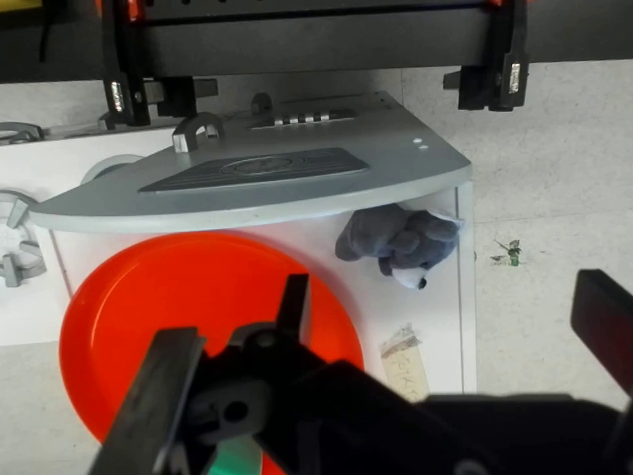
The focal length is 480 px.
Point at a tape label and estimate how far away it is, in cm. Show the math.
Position in the image: (404, 369)
Edge pixels: (383, 368), (422, 360)
Size in the image = √((422 − 383)² + (368 − 360)²) = 40 px
Real size ≈ 2.5 cm
Distance = focal length × real size / size in the image = 480 × 2.5 / 40 = 30.0 cm
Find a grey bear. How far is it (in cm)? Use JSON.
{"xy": [397, 241], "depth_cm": 24.8}
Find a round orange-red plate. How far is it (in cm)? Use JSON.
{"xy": [198, 284], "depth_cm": 28.9}
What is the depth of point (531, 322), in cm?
121.9
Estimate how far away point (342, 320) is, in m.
0.28
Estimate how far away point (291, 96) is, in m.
1.02
